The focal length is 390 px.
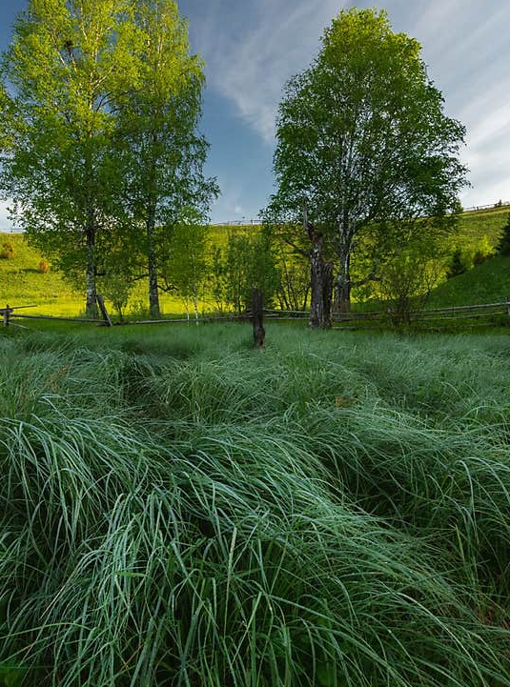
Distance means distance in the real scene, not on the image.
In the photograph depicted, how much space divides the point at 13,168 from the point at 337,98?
44.0 feet

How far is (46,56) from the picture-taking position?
44.0 feet

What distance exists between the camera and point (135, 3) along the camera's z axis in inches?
639

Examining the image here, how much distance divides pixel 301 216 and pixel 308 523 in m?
16.5

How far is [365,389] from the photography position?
3.71 m

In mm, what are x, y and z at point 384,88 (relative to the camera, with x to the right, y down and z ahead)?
(5325, -10743, 15113)

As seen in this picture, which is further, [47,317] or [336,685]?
[47,317]

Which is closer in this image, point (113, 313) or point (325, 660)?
point (325, 660)

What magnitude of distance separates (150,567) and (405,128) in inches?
717

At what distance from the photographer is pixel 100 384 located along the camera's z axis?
3.76 m

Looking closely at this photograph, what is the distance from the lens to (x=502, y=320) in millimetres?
11480

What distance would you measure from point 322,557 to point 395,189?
17.2 metres

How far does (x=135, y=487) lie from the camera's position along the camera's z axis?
187 centimetres

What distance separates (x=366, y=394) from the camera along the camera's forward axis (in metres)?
3.59

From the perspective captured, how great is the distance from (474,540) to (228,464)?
46.7 inches

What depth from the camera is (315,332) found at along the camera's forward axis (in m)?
9.88

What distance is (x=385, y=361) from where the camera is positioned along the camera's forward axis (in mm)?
5014

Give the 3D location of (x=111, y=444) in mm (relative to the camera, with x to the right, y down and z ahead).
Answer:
(-825, 538, 2238)

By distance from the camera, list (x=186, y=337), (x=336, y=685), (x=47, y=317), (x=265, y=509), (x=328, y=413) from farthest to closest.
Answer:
1. (x=47, y=317)
2. (x=186, y=337)
3. (x=328, y=413)
4. (x=265, y=509)
5. (x=336, y=685)

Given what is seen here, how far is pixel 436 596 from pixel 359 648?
422 millimetres

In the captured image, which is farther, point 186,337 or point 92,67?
point 92,67

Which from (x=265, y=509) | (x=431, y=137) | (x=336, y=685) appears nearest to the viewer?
(x=336, y=685)

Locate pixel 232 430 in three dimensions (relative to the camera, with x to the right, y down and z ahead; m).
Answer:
(-0.15, 0.49, 2.43)
